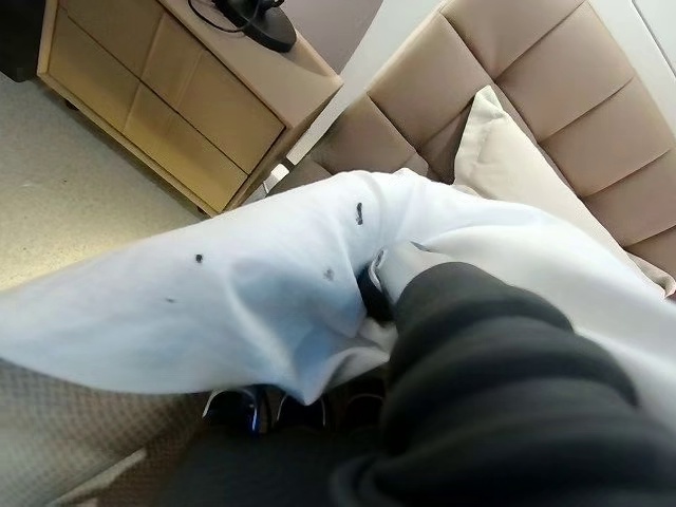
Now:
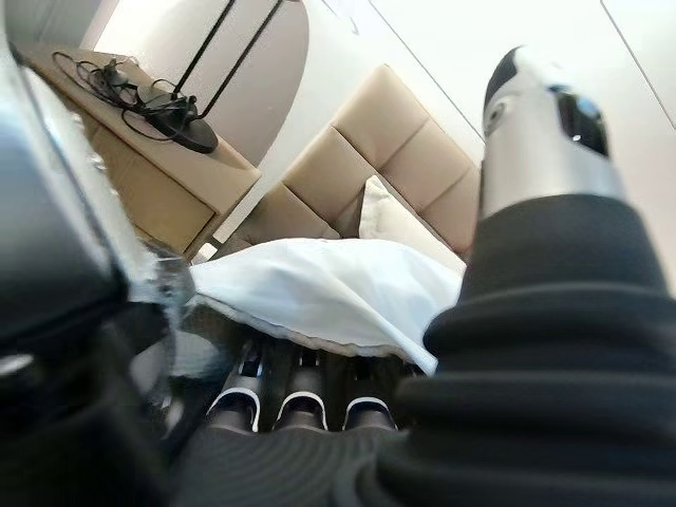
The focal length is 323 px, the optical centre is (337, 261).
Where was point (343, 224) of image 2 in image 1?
[435, 150]
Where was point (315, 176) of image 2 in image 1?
[408, 85]
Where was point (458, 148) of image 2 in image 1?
[620, 49]
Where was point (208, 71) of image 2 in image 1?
out of view
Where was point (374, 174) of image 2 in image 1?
[488, 84]
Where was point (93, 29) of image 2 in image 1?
out of view
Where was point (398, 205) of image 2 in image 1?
[514, 128]
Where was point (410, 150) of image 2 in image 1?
[546, 50]
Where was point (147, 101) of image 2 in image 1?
out of view
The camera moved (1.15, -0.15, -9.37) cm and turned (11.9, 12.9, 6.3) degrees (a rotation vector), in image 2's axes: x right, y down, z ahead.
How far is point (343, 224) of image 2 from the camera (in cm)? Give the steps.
Match in image 1: (435, 150)
Lens distortion: small
Without the rotation = (435, 150) rotated by (-11.9, -12.9, -6.3) degrees = (349, 218)
Disparity in x = 349 - 343 = 6 px, too small to triangulate
Depth by eye ≈ 90.6 cm
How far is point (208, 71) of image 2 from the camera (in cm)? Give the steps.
Match in image 1: out of view, so can't triangulate
Depth by eye ≈ 83.3 cm
